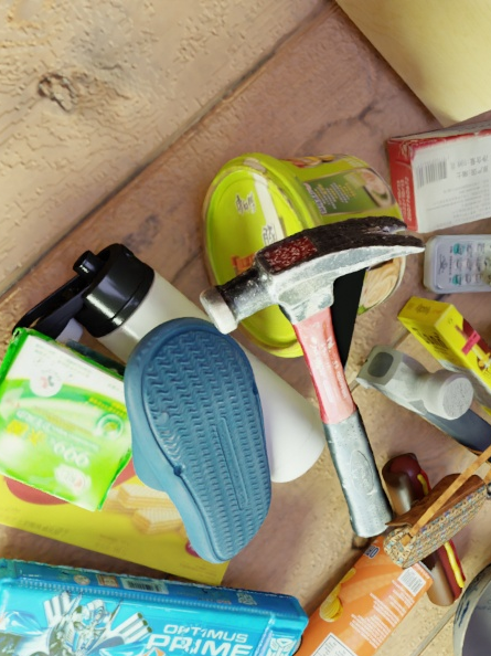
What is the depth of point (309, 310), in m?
0.71
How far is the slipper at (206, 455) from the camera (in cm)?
70.0
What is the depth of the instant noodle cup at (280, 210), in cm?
74.0
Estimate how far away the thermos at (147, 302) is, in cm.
75.0
